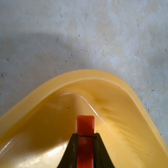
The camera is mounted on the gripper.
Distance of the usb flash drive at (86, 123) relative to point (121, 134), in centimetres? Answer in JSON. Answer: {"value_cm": 9.5}
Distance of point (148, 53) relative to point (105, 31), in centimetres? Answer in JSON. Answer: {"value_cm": 9.7}
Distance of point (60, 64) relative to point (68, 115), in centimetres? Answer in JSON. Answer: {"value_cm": 5.9}
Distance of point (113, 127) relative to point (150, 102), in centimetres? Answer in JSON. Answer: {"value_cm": 9.3}
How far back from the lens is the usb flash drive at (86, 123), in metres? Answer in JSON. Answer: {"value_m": 0.079}
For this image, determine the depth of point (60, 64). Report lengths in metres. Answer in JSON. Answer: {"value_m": 0.112}
